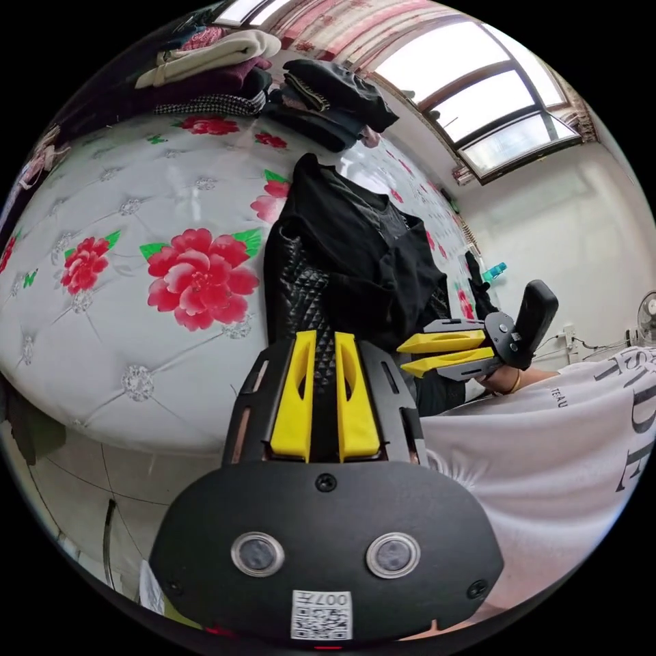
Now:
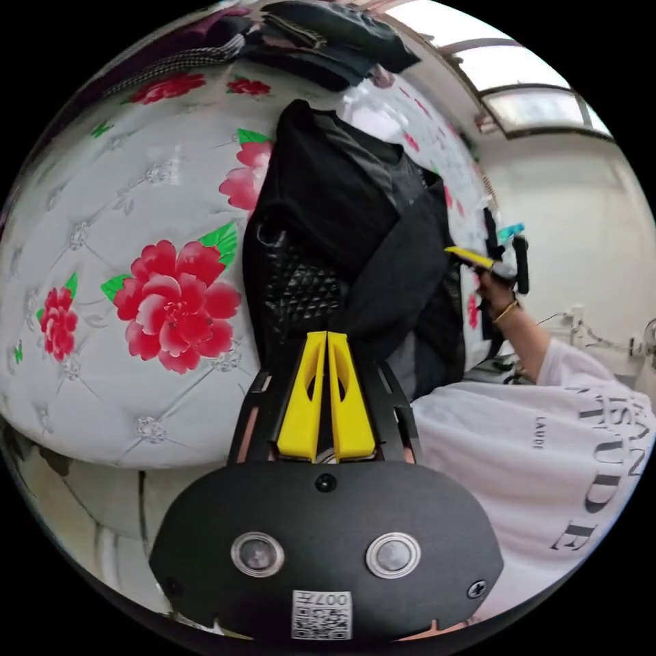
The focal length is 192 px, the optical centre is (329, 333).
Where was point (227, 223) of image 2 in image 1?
[255, 228]
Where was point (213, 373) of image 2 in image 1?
[222, 337]
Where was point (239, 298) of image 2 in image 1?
[257, 282]
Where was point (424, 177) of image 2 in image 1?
[407, 221]
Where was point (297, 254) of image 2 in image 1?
[306, 257]
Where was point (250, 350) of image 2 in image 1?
[260, 326]
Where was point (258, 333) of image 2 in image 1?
[270, 309]
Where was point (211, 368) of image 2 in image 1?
[221, 333]
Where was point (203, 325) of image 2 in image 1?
[222, 296]
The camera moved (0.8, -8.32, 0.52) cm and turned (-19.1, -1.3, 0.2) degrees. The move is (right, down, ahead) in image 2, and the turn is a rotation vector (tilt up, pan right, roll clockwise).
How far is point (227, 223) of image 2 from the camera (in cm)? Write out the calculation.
In image 1: (255, 228)
Lens distortion: too large to triangulate
Depth by eye: about 14.7 cm
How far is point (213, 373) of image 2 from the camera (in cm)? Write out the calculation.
In image 1: (222, 337)
Lens distortion: too large to triangulate
Depth by eye: about 14.9 cm
